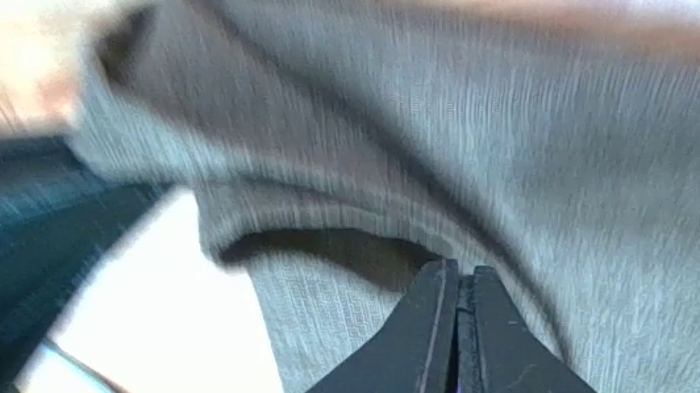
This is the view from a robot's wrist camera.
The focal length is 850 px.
Input: If I'm looking through this camera, how far away is the napkin located at <653, 207>?
(a) 15.0 cm
(b) 9.6 cm
Output: a
Input: Answer this for the image: pixel <195, 132> closer to the camera than pixel <542, 358>?
(a) No
(b) Yes
Output: a
Input: How long would a straight line from pixel <94, 25> to pixel <411, 83> be?
(a) 11.9 cm
(b) 6.3 cm
Output: a
